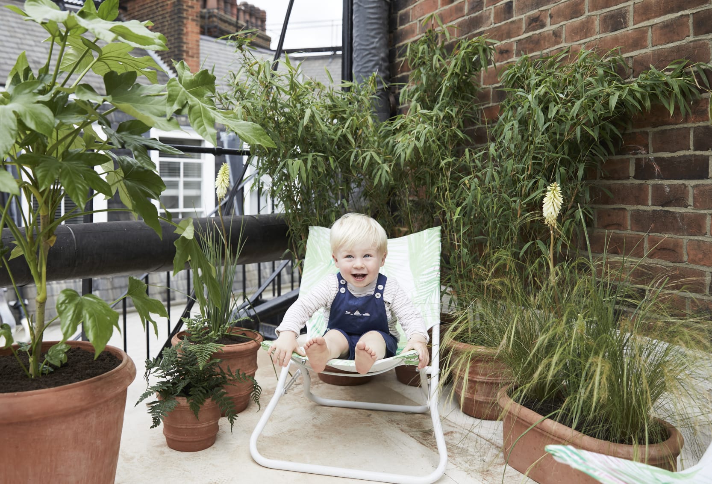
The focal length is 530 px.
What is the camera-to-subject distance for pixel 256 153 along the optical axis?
98.5 inches

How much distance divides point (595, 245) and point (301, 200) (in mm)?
1355

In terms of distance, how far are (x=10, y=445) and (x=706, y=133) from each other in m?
2.33

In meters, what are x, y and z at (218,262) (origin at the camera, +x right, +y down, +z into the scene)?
(-0.60, 0.09, 2.32)

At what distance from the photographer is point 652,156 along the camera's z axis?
2.06 metres

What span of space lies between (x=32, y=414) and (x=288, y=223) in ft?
5.29

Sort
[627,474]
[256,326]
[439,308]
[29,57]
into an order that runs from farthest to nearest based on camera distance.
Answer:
[29,57], [256,326], [439,308], [627,474]

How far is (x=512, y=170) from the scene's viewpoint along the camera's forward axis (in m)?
2.13

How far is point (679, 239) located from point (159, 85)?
186cm

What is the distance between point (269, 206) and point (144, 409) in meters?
5.93

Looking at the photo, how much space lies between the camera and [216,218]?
2805mm

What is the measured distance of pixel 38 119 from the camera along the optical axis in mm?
1088

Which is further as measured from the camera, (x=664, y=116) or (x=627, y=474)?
(x=664, y=116)

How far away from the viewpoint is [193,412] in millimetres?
1837

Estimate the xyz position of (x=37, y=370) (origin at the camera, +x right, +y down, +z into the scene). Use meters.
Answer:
(-0.85, 0.35, 1.43)

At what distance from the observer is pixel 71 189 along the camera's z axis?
1.17 meters

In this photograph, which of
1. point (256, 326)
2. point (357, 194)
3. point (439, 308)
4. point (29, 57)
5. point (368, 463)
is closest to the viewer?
point (368, 463)

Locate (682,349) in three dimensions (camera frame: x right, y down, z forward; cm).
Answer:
(93, 31, 153)

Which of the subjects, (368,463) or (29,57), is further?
(29,57)

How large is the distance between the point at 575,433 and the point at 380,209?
1.54 metres

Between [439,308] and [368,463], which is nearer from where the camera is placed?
[368,463]

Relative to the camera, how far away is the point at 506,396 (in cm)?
174

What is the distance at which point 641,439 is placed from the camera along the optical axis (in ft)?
4.87
